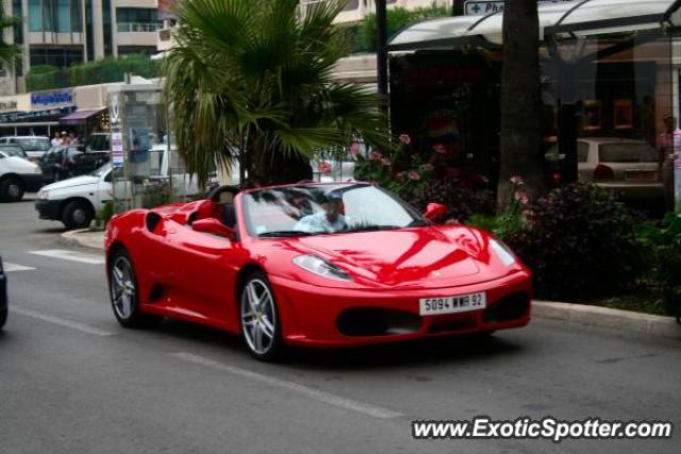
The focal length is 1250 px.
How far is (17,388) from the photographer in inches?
330

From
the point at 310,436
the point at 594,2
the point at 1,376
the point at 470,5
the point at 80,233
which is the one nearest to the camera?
the point at 310,436

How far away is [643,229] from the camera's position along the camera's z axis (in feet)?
37.0

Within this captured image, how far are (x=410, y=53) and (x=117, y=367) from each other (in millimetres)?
10126

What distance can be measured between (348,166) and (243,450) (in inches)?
566

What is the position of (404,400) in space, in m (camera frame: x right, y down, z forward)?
(0.39, 1.04, 7.50)

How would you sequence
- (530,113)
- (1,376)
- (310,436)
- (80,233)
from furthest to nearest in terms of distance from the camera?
(80,233) > (530,113) > (1,376) > (310,436)

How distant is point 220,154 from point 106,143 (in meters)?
25.9

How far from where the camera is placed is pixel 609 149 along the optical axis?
17406 mm

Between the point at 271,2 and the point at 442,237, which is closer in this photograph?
the point at 442,237

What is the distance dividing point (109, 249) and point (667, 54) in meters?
8.71

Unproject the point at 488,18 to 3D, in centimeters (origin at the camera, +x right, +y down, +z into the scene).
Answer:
(203, -285, 1709)

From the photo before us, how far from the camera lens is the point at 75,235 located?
22.1 meters

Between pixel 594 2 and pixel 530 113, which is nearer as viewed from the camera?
pixel 530 113

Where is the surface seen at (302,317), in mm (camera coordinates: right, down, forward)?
(-254, 607, 8391)

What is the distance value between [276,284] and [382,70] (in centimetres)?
797

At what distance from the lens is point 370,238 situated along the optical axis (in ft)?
29.9

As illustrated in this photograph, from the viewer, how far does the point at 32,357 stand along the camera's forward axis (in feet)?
31.6

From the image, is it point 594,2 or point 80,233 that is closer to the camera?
point 594,2

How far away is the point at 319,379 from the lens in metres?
8.28

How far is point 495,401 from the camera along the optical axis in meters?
7.41

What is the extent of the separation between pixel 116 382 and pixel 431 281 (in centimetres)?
225

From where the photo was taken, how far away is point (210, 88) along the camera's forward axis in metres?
13.6
